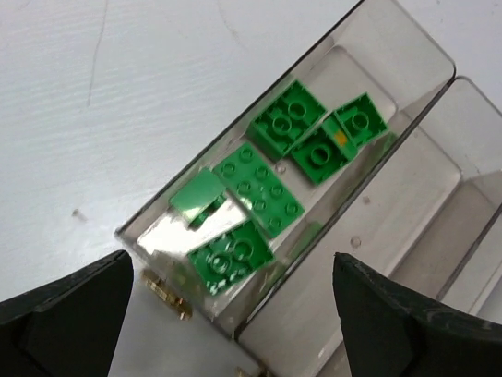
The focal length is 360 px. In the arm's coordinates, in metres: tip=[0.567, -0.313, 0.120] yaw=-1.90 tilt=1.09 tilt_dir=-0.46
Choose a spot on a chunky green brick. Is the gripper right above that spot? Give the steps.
Chunky green brick: at (280, 126)
Going straight down, the gripper lands at: (207, 269)
Offset right in the picture ≈ 0.049 m
Offset up in the picture ≈ 0.098 m
Picture right, in the arm's axes = (cos(yaw), sin(yaw)) = (cos(-1.90), sin(-1.90)) = (-0.323, -0.946)
Picture up, in the arm's axes = (-sin(yaw), cos(yaw)) = (0.946, -0.323)
Move = offset right × picture right + offset up × picture up = 0.049 × (-0.323, -0.946) + 0.098 × (0.946, -0.323) = (0.077, -0.078) m
Target = tip + move = (0.567, -0.313) + (0.077, -0.078) = (0.644, -0.391) m
Length of the move = √(0.077² + (-0.078)²) = 0.110 m
Lined up (within 0.02 m)? 0.110 ≥ 0.02, so no
